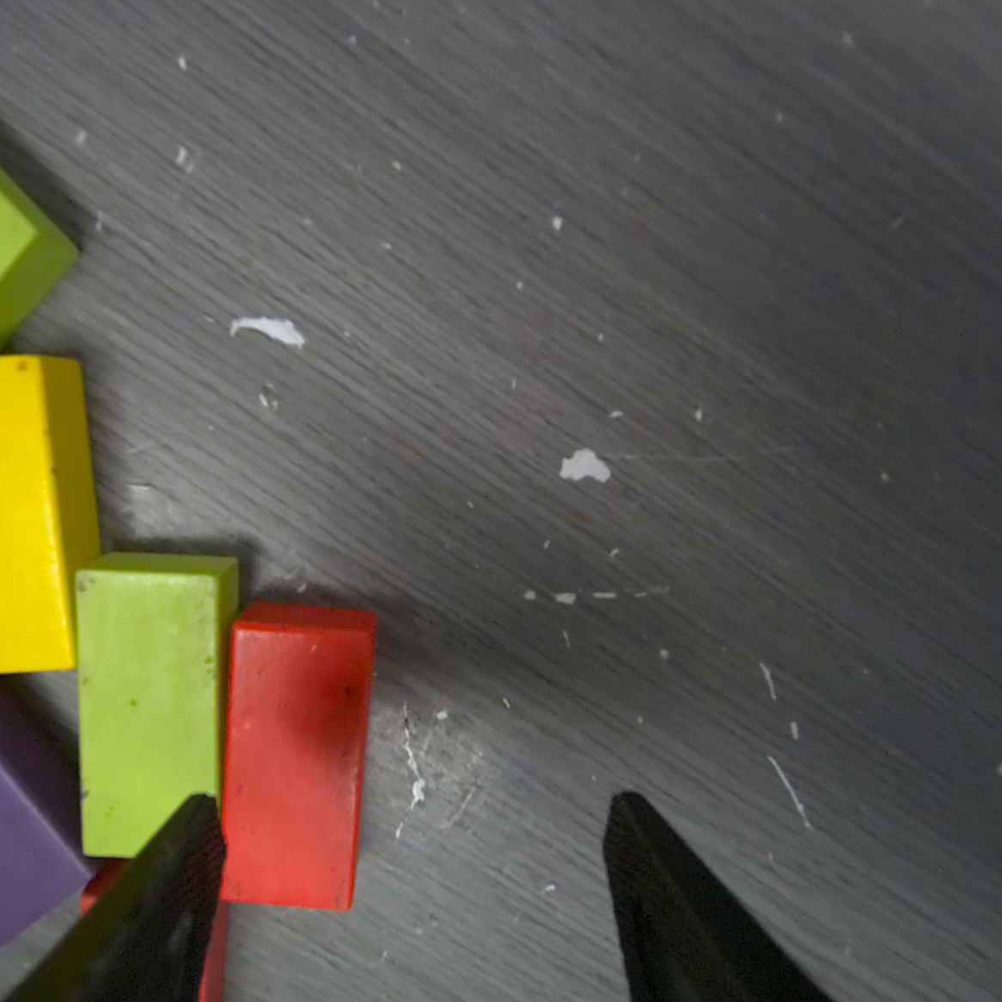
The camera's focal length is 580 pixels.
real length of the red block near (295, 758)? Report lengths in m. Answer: around 0.062 m
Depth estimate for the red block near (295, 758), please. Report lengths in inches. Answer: Roughly 4.8 in.
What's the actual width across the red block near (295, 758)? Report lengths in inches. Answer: I'd say 1.2 in.
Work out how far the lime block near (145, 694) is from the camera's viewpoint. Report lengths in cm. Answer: 12.0 cm or so.
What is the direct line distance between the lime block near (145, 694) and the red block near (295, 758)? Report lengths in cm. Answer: It's about 3.3 cm.
